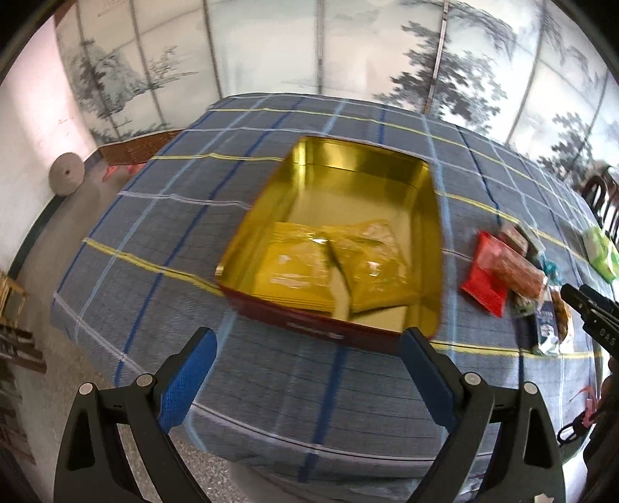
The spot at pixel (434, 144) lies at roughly 39.0 cm from the camera.
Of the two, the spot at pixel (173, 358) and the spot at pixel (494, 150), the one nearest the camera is the spot at pixel (173, 358).
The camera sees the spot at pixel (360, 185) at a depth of 30.4 cm.
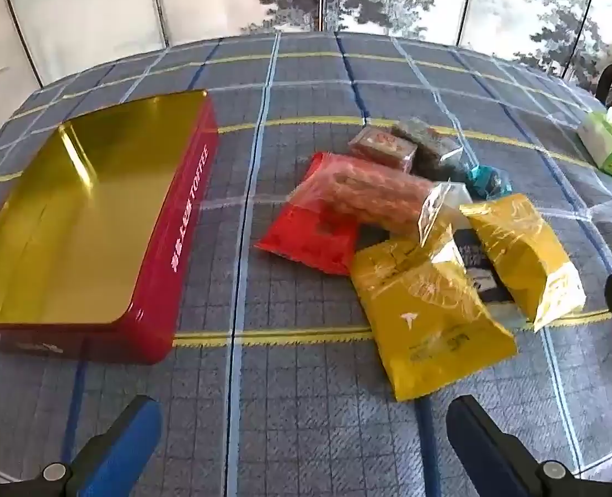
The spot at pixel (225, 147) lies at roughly 30.2 cm from the camera.
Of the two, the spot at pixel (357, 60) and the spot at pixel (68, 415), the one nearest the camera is the spot at pixel (68, 415).
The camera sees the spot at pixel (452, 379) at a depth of 15.8 cm.
